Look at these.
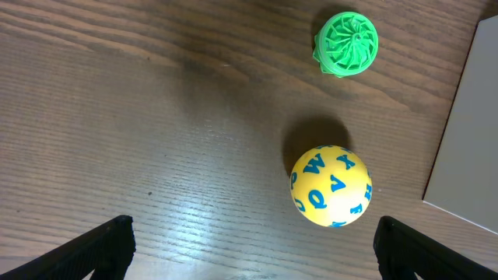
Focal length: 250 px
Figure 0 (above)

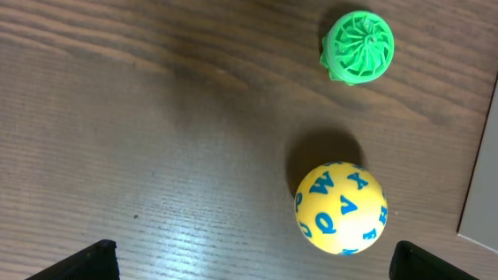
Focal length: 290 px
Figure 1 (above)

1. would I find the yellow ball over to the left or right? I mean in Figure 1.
right
